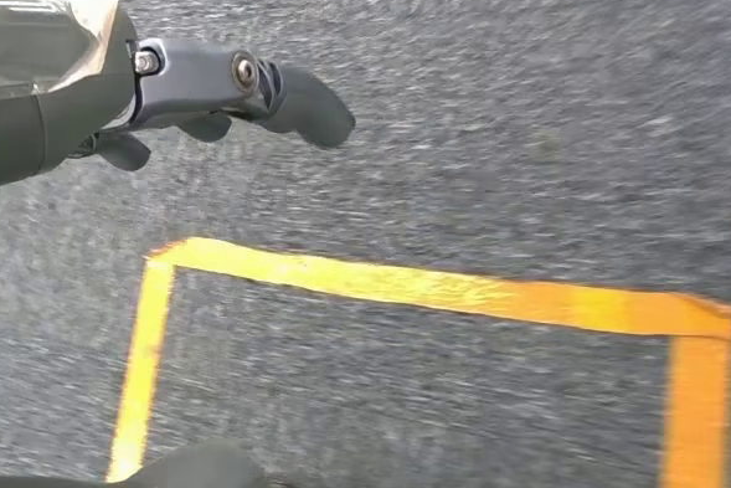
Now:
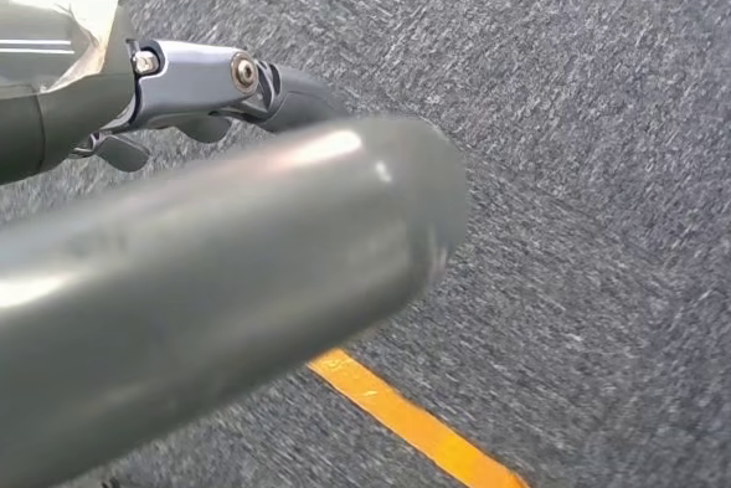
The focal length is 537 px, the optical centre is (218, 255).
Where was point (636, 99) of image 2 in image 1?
out of view
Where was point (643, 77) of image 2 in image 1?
out of view
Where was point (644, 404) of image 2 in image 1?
out of view
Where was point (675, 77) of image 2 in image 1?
out of view
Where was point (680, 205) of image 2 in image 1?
out of view
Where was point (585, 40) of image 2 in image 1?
out of view
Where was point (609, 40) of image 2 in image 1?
out of view
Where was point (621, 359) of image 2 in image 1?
out of view
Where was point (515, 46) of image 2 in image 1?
out of view
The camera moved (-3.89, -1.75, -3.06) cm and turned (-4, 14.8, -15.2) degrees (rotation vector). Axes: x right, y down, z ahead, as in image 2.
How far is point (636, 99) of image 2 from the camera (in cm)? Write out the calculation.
In image 1: out of view, so can't triangulate
Depth ≈ 32.6 cm
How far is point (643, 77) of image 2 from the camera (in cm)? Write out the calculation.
In image 1: out of view, so can't triangulate
Depth ≈ 32.8 cm
